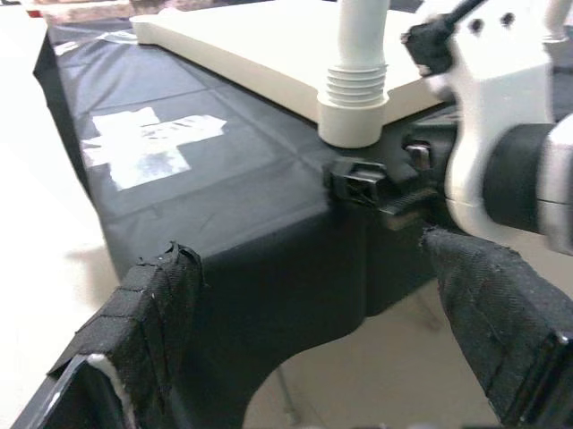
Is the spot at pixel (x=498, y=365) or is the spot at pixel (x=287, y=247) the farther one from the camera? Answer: the spot at pixel (x=287, y=247)
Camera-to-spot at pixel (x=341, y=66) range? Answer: 26.7cm
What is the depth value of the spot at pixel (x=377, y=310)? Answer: 29.1cm
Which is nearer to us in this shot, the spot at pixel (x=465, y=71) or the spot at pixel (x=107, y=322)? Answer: the spot at pixel (x=107, y=322)
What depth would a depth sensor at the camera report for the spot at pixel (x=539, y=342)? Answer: 6.2cm
